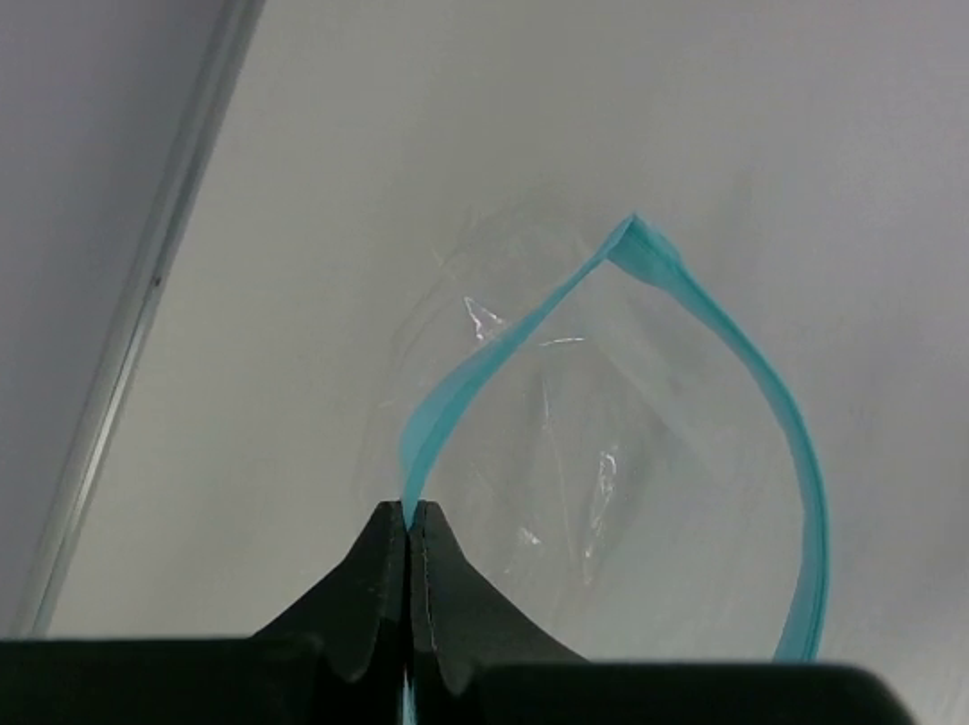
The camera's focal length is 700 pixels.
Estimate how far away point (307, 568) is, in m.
0.352
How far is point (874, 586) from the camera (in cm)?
25.1
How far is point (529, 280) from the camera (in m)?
0.314
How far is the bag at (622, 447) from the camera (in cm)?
29.0
